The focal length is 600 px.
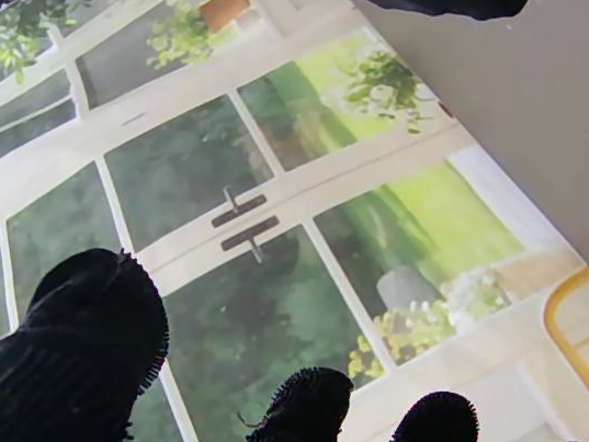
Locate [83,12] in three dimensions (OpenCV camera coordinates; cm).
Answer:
(-35.2, -34.6, 106.2)

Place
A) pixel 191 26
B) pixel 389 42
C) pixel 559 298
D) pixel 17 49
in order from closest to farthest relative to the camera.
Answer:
pixel 559 298
pixel 389 42
pixel 191 26
pixel 17 49

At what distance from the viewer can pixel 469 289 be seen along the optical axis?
1.879 ft

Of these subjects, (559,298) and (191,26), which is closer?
(559,298)

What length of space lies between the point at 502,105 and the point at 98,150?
555mm

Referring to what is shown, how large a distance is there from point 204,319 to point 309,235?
5.77 inches

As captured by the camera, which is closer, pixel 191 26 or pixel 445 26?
pixel 445 26

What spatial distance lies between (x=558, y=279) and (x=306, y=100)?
1.243 feet

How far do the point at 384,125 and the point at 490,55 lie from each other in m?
0.23

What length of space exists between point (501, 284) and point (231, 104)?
427mm

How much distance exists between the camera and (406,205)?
639mm

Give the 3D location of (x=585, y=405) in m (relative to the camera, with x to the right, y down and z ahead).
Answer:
(0.250, 0.158, 0.492)

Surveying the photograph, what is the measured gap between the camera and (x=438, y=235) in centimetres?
61.1

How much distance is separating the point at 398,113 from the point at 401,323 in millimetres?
262

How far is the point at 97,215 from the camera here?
77.9 centimetres

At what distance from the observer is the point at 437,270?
0.59 meters

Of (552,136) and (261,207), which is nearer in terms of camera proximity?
(552,136)

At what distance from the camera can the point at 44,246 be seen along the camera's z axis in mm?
784

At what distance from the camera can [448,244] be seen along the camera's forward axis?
1.974 feet

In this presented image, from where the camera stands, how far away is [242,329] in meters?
0.63

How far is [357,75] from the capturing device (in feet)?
2.51

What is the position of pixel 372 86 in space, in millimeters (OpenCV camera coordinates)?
(96, -163, 749)

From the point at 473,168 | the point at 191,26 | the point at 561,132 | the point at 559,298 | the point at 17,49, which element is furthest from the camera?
the point at 17,49
